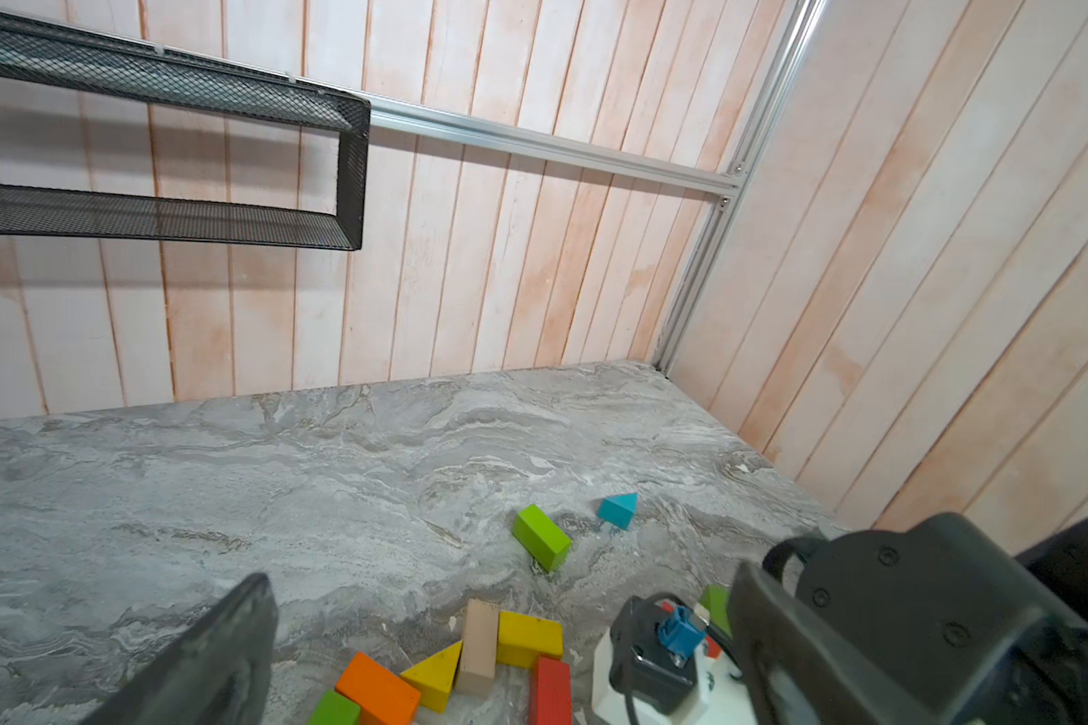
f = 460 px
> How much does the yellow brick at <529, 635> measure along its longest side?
Estimated 57 millimeters.
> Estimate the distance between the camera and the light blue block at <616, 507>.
Somewhere near 554 millimeters.
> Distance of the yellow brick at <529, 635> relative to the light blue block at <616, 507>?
Roughly 200 millimeters in a straight line.
